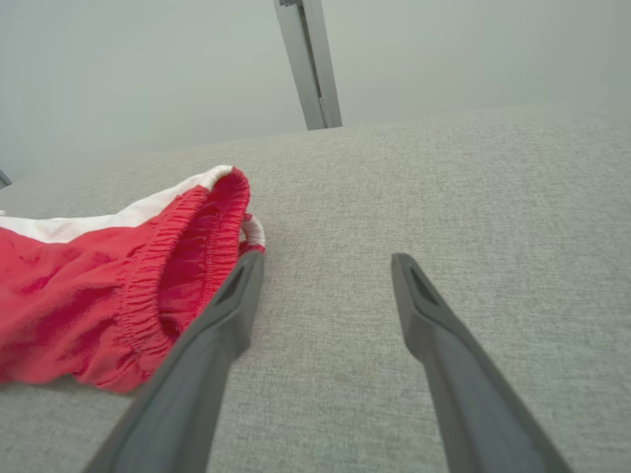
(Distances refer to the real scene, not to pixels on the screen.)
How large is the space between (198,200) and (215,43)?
565mm

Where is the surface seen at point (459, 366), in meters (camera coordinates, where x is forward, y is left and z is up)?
(0.069, -0.031, -0.028)

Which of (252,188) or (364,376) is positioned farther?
(252,188)

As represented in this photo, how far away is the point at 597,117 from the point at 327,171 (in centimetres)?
22.5

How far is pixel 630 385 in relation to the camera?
117 mm

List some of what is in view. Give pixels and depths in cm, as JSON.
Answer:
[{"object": "shorts", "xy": [60, 296], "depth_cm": 15.5}]

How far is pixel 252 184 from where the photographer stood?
0.935 ft

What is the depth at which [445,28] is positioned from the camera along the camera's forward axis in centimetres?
51.4

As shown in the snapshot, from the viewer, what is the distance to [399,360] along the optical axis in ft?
0.471

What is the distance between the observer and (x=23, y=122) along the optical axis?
79.8cm

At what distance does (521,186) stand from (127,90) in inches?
30.39

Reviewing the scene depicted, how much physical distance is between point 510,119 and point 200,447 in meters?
0.329

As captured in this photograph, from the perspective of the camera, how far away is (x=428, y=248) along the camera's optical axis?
186 millimetres

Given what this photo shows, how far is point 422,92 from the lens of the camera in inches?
23.01

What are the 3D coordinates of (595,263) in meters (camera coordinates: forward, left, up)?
(0.157, -0.138, -0.013)

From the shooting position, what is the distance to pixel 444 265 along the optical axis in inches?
6.89

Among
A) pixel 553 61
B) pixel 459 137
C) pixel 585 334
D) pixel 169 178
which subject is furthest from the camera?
pixel 553 61

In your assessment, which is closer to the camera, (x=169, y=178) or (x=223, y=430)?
(x=223, y=430)
